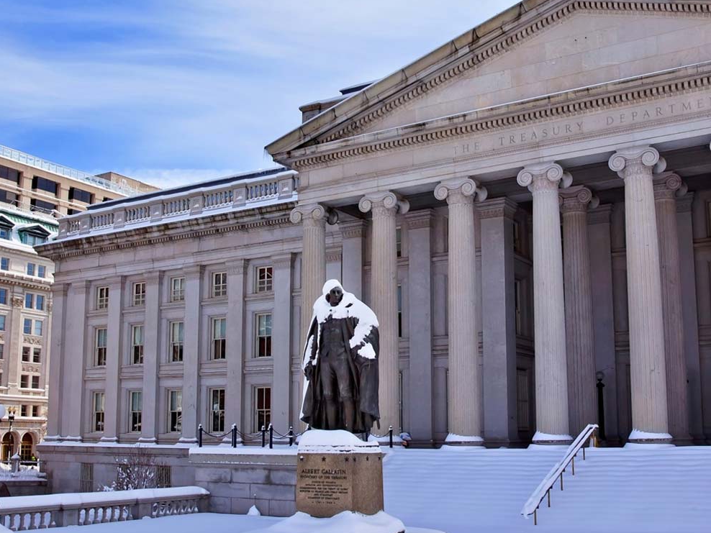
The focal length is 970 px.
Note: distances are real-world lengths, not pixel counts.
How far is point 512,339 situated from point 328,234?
32.0 ft

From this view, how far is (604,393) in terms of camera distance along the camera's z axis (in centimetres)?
3351

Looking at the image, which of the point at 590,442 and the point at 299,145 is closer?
the point at 590,442

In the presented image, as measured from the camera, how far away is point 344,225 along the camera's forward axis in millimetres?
38112

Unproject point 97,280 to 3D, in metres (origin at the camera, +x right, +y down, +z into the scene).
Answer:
(-12.84, 0.68, 48.61)

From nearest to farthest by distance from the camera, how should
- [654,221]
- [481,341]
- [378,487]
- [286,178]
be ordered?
1. [378,487]
2. [654,221]
3. [481,341]
4. [286,178]

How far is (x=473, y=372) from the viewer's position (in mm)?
30381

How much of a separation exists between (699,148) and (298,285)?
18.1m

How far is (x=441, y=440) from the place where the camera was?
114 feet

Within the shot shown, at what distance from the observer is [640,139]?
28.4 m

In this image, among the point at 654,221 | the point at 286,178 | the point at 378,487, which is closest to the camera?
the point at 378,487

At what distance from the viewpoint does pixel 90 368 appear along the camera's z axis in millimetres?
48089

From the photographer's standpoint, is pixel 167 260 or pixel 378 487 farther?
pixel 167 260

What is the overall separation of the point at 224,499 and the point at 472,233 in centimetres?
1165

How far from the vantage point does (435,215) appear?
120 feet

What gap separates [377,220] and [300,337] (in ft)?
29.5

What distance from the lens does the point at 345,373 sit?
1654cm

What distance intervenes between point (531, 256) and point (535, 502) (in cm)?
1782

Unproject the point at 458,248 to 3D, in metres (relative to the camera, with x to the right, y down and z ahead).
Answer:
(3.32, -0.58, 31.29)

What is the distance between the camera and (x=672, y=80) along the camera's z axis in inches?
1088

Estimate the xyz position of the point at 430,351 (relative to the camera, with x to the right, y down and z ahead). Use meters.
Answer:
(2.76, 3.11, 35.48)

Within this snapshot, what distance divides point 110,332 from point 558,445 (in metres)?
26.4
